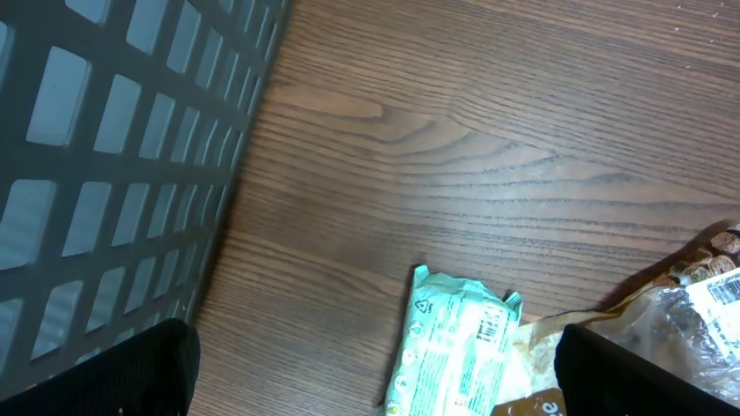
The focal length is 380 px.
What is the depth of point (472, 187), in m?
0.28
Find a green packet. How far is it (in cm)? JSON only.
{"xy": [460, 324], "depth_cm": 25.8}
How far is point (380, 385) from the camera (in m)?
0.29
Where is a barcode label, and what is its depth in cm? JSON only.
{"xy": [720, 295], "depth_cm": 23.3}
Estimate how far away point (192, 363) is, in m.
0.10
